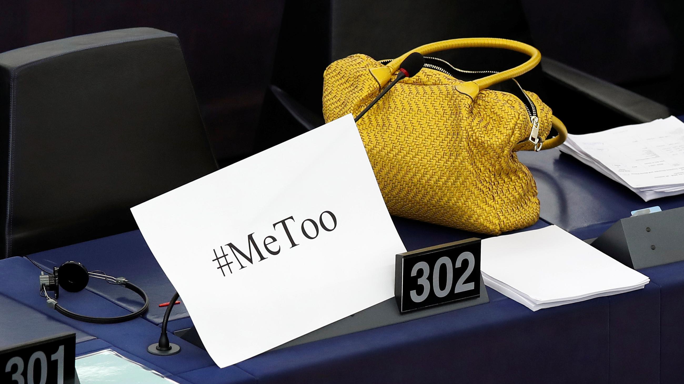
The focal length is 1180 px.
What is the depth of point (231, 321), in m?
1.345
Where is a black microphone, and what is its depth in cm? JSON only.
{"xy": [403, 72], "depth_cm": 162.7}
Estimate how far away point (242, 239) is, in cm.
136.6
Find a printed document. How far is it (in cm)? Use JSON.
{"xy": [277, 242], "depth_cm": 138.9}
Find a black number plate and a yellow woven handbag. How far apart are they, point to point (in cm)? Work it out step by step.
Black number plate: at (438, 275), depth ≈ 144.5 cm
Yellow woven handbag: at (448, 136), depth ≈ 162.1 cm
Gap in the image plane ≈ 18.0 cm
Depth gap = 162.1 - 144.5 = 17.6 cm
Straight-line distance = √(gap in the image plane² + depth gap²) = √(18.0² + 17.6²) = 25.2 cm
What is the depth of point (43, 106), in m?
1.826
